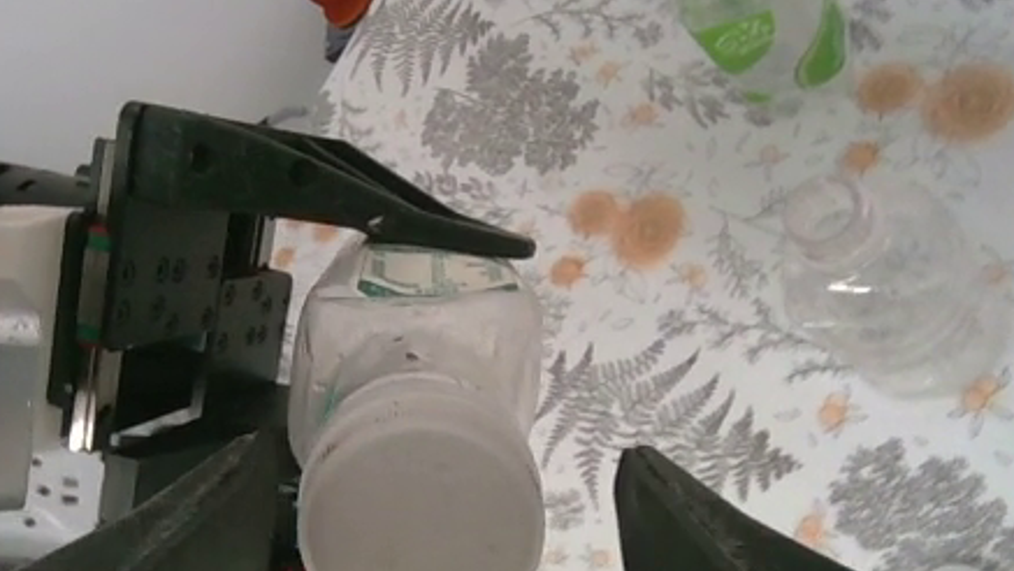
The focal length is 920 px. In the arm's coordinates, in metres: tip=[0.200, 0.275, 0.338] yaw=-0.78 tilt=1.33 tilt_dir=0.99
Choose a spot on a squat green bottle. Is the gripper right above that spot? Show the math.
Squat green bottle: pixel (757, 1)
Spot straight below the gripper: (444, 457)
Error right in the image ≈ 0.001 m
Error up in the image ≈ 0.260 m
Image right, in the arm's axes = (cos(yaw), sin(yaw)) = (cos(-0.78), sin(-0.78)) = (0.711, -0.703)
Image up, in the arm's axes = (-sin(yaw), cos(yaw)) = (0.703, 0.711)
Move = error right × image right + error up × image up = 0.001 × (0.711, -0.703) + 0.260 × (0.703, 0.711) = (0.183, 0.184) m
New position = tip + move = (0.200, 0.275) + (0.183, 0.184) = (0.383, 0.459) m
Distance to move = √(0.183² + 0.184²) = 0.260 m
Lined up (within 0.02 m)? 0.260 ≥ 0.02, so no
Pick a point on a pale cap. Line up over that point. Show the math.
Pale cap: pixel (421, 509)
Spot straight below the gripper: (444, 457)
Error right in the image ≈ 0.001 m
Error up in the image ≈ -0.009 m
Image right, in the arm's axes = (cos(yaw), sin(yaw)) = (cos(-0.78), sin(-0.78)) = (0.711, -0.703)
Image up, in the arm's axes = (-sin(yaw), cos(yaw)) = (0.703, 0.711)
Move = error right × image right + error up × image up = 0.001 × (0.711, -0.703) + (-0.009) × (0.703, 0.711) = (-0.006, -0.007) m
New position = tip + move = (0.200, 0.275) + (-0.006, -0.007) = (0.194, 0.268) m
Distance to move = √((-0.006)² + (-0.007)²) = 0.009 m
Already lined up (within 0.02 m)? 0.009 < 0.02, so yes
